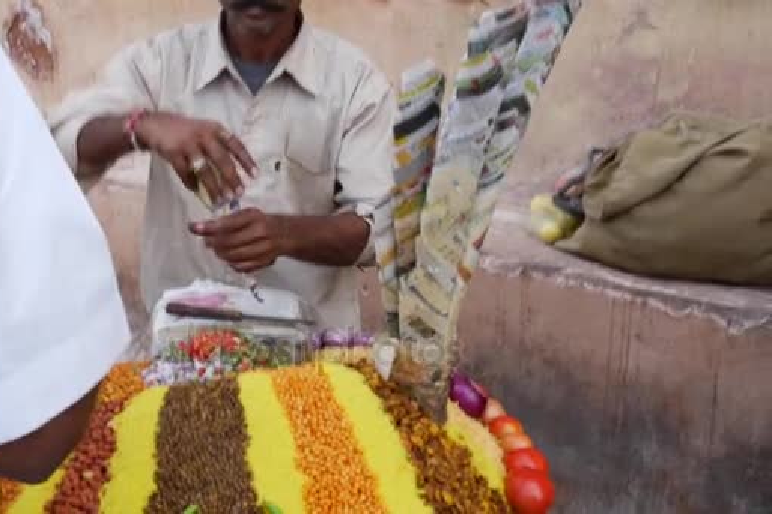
<question>Which is closer: the vendor's shirt collar, the spot at (479, 316)?</question>
<answer>The vendor's shirt collar.</answer>
<question>Between the spot at (413, 323) and the vendor's shirt collar at (286, 65), how far is it? A rough figure will do. Don't use digits.</question>
<answer>Sixty-two centimetres.</answer>
<question>The spot at (541, 26) is how far from the spot at (479, 316)? A rough figure will do. Don't use digits.</question>
<answer>One hundred thirty-nine centimetres.</answer>
<question>distance from camera to the spot at (413, 323)? A rough figure will do. Don't use digits.</question>
<answer>One hundred ninety centimetres.</answer>
<question>Could you check which is nearer to the camera, the spot at (541, 26) or the spot at (158, 56)?</question>
<answer>The spot at (541, 26).</answer>
